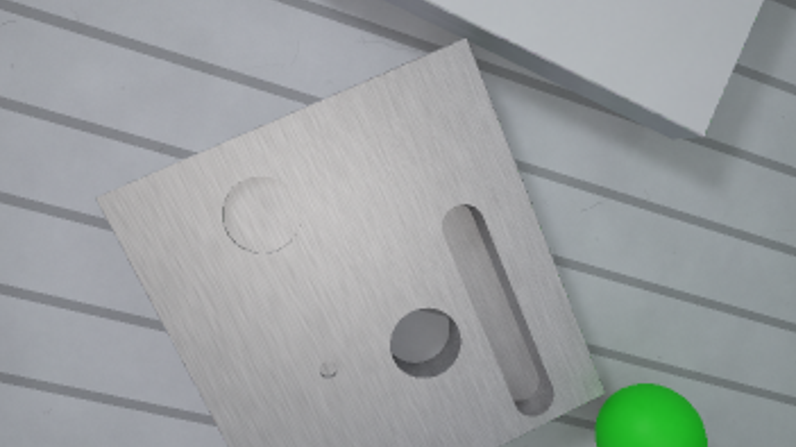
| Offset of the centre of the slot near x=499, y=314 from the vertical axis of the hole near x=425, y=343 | 4.1 centimeters |
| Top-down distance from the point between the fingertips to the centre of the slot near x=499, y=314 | 7.9 centimeters |
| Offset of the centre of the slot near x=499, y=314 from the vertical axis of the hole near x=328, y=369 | 9.1 centimeters |
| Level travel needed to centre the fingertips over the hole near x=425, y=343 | 4.8 centimeters |
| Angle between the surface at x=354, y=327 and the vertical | 90° |
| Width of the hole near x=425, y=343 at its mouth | 3.7 centimeters |
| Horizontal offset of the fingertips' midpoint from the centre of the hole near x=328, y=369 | 4.1 centimeters |
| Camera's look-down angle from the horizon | 80° |
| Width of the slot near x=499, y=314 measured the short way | 2.2 centimeters |
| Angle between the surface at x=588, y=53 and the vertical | 90° |
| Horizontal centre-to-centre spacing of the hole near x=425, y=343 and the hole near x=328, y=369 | 5.0 centimeters |
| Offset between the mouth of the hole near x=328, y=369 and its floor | 0.3 centimeters |
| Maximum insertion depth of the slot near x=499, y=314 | 2.2 centimeters |
